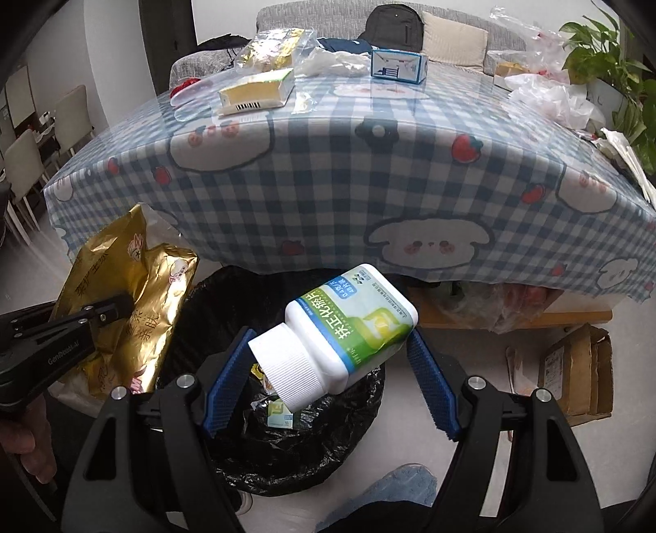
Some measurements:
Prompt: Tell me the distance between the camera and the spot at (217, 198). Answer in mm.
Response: 215 mm

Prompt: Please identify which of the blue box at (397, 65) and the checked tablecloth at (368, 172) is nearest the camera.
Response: the checked tablecloth

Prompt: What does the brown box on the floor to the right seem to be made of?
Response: It seems to be made of cardboard.

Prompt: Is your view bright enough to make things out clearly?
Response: Yes, it's well lit.

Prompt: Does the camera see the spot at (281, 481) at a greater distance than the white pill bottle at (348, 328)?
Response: yes

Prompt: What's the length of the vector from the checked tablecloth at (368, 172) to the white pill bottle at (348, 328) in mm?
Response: 128 mm

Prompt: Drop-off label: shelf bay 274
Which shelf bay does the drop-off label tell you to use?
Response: The label says shelf bay 274.

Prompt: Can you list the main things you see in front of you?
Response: I see a white bottle with a green label, a bin with a black liner, a shiny gold bag, a table with a checked cloth, some boxes, a backpack, a cushion and a leafy plant.

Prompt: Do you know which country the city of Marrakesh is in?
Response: Marrakesh is in Morocco.

